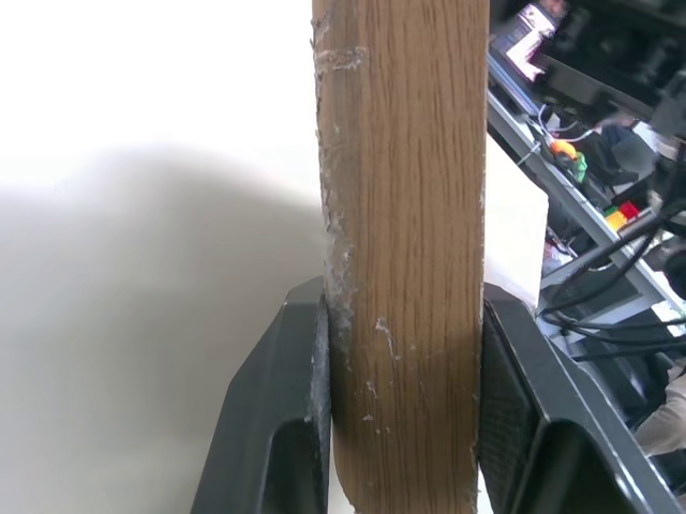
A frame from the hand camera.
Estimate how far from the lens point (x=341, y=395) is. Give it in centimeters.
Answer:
Around 7.4 cm
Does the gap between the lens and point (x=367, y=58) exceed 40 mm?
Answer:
Yes
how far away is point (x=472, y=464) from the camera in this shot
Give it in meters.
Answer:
Around 0.073 m
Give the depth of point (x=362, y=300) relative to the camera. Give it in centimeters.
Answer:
Around 6.9 cm
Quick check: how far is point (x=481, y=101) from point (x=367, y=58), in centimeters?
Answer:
Around 2.0 cm
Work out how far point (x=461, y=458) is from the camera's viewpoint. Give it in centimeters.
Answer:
Around 7.3 cm
